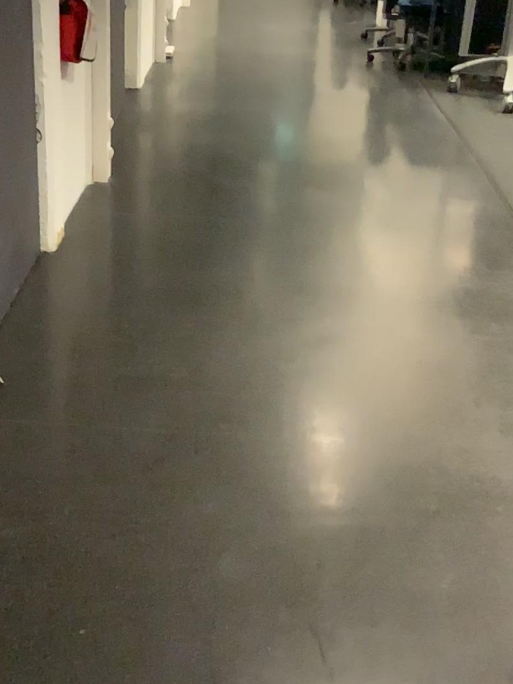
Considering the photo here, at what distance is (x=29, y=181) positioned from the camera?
3381 millimetres

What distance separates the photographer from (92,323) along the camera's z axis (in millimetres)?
3497

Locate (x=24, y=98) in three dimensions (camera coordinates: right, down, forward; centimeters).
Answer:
(-73, -76, 321)

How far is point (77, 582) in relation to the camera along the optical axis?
2257mm

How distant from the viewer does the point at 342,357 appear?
338cm

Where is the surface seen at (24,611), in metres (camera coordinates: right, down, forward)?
(-0.49, 0.57, 2.16)

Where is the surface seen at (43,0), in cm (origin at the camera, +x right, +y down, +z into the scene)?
(-74, -119, 356)

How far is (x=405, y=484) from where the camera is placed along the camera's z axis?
107 inches

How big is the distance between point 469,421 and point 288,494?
0.69m

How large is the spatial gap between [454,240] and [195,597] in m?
2.64

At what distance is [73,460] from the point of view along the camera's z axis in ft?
8.87

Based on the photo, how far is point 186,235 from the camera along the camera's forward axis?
14.3 ft

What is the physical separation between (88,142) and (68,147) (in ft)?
1.91

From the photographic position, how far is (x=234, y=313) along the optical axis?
365 centimetres

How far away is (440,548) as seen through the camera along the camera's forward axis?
2463 millimetres
